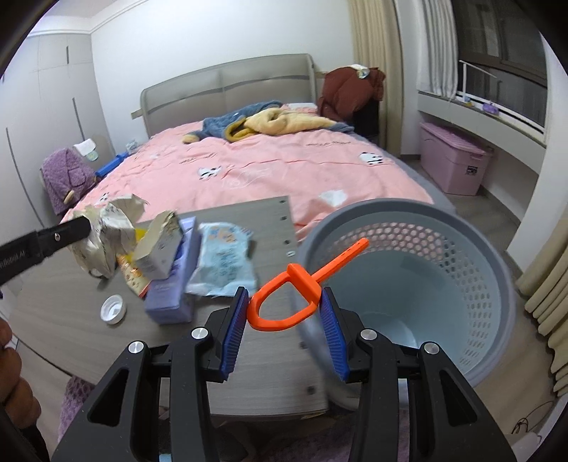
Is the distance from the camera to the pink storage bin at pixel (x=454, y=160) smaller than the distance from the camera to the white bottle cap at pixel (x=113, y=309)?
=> No.
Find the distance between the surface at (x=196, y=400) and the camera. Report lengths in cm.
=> 4.2 cm.
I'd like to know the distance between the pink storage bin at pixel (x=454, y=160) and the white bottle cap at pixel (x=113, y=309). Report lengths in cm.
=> 191.6 cm.
